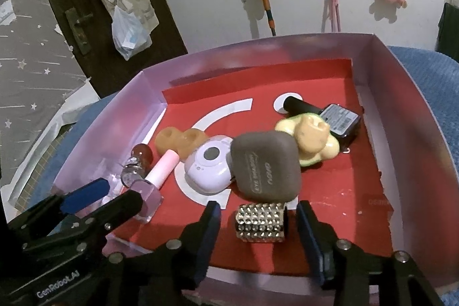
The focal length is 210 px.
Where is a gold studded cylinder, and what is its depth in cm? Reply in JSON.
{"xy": [259, 222], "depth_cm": 12.3}
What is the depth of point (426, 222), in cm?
7.7
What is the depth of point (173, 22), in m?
1.147
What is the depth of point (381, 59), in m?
0.150
